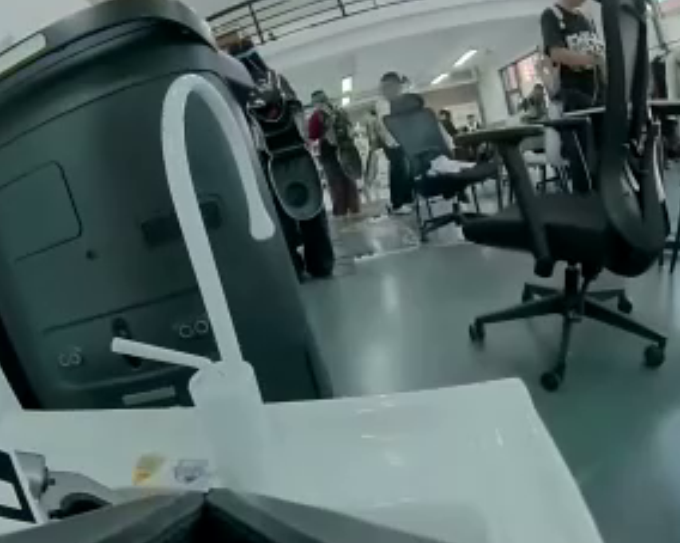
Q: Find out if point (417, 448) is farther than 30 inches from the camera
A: nope
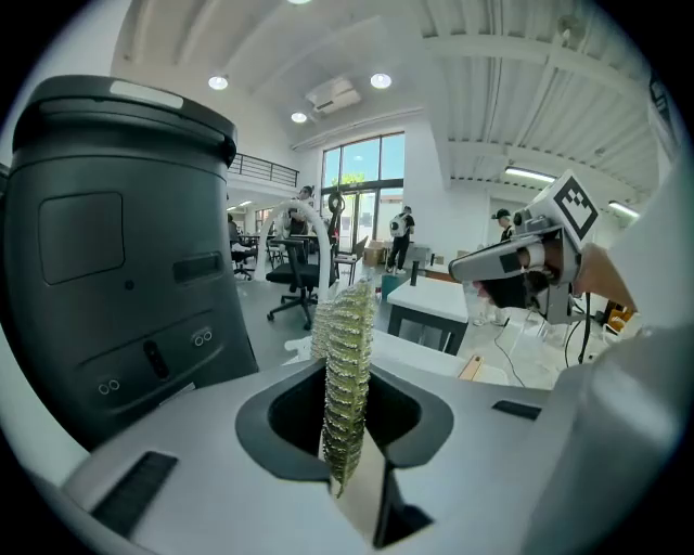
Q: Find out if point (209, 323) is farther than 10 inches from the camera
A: yep
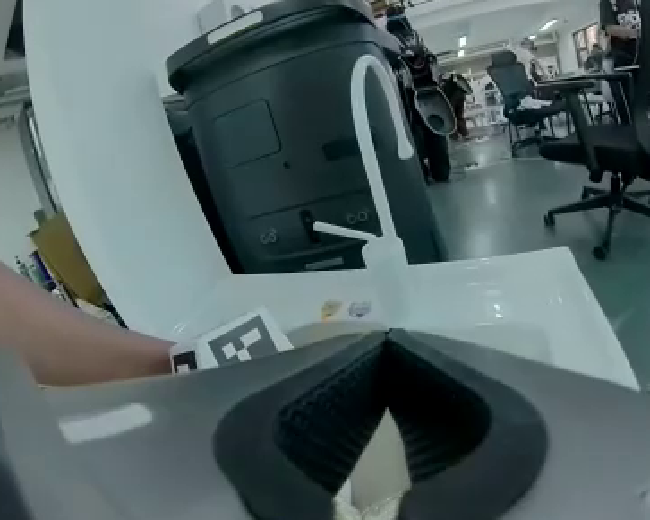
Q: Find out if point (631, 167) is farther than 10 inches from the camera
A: yep
